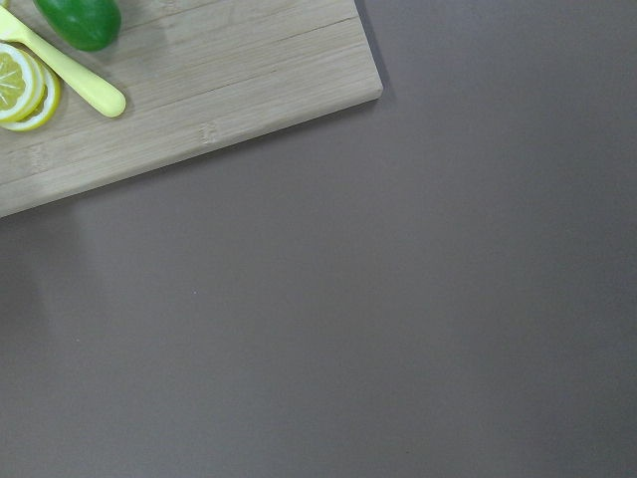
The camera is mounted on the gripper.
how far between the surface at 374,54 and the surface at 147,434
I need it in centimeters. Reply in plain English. That's roughly 35.9 cm.
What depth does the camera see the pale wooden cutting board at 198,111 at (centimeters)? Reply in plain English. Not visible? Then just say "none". Somewhere near 36.0 cm.
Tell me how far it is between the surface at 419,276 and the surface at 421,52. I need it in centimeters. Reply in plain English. It's about 18.6 cm.
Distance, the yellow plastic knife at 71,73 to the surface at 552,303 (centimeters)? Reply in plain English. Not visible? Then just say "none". About 42.3 cm apart.
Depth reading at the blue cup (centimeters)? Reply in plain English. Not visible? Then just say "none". none
